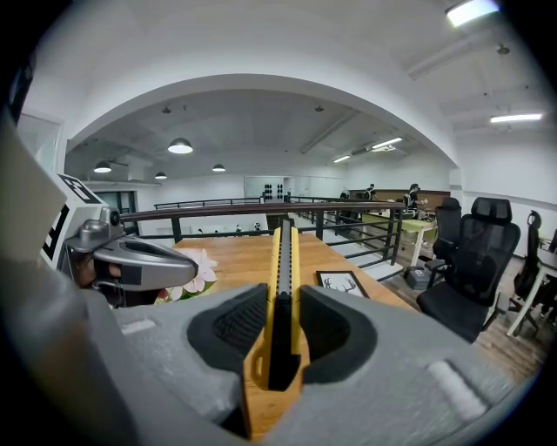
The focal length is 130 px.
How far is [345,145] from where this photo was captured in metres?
5.112

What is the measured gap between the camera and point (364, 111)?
47.95 inches

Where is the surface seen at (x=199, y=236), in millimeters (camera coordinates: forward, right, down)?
(977, -669, 132)

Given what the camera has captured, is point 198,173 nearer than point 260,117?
No

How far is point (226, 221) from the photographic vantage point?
5959 mm

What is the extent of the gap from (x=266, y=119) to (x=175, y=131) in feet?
10.198

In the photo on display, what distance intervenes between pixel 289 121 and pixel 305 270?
4.655 m

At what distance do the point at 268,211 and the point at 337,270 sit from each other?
711mm

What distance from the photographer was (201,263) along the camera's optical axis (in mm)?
266

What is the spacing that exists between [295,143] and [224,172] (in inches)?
137.27

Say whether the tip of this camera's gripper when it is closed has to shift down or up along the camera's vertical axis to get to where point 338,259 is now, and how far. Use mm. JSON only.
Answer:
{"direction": "down", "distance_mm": 144}

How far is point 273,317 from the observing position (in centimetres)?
9.6

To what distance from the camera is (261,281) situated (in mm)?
460

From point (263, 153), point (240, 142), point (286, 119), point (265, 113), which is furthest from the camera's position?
point (263, 153)

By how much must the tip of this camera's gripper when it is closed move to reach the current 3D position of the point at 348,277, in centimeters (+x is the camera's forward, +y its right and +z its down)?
(34.8, 26.6, 16.7)

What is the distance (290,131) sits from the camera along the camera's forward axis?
4.376 metres

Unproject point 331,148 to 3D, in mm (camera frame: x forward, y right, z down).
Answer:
(5743, 2421, -3503)

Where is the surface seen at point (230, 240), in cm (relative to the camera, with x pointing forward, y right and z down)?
(88.4, -35.9, 14.3)

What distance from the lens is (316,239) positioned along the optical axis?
0.919m

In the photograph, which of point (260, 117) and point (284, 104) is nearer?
point (284, 104)

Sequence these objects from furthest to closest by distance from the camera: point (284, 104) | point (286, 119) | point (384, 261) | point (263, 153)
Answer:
point (263, 153) → point (286, 119) → point (284, 104) → point (384, 261)

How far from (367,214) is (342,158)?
4862 mm

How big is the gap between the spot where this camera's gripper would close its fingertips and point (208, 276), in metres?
0.224

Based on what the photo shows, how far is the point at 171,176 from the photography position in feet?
16.614

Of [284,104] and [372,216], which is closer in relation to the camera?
[372,216]

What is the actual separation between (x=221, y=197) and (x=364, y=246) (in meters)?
6.031

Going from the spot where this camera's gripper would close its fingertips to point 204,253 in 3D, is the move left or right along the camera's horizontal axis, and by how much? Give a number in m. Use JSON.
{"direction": "left", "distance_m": 0.185}
